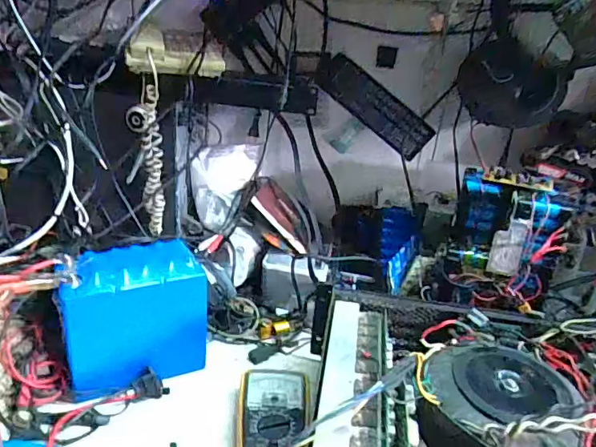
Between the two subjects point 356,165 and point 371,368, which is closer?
point 371,368

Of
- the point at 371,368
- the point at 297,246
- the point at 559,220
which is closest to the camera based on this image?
the point at 371,368

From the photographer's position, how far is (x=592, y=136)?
2.503 ft

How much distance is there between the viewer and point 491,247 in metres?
0.686

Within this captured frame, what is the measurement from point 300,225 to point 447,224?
0.257 metres

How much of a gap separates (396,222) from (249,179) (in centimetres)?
27.9

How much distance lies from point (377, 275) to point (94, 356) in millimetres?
453

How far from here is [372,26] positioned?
86.8cm

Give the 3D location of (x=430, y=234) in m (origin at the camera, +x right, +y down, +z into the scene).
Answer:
(0.209, 0.017, 0.766)

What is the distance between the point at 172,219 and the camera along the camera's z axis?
83.9cm

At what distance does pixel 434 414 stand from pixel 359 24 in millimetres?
663

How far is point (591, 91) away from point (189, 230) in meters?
0.715

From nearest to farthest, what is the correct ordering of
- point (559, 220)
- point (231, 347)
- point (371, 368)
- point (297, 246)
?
1. point (371, 368)
2. point (559, 220)
3. point (231, 347)
4. point (297, 246)

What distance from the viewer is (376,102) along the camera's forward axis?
0.907m

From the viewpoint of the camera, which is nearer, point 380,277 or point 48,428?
point 48,428

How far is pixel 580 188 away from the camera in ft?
2.664

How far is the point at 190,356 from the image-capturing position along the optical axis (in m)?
0.701

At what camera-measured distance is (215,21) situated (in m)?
0.841

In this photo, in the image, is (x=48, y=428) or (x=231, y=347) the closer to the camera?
(x=48, y=428)

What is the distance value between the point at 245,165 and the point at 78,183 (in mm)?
287

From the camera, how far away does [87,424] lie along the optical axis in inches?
23.56

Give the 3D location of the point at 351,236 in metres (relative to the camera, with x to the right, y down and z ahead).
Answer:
(0.094, 0.023, 0.858)

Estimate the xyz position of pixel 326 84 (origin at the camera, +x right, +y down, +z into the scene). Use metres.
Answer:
(0.054, -0.262, 0.914)
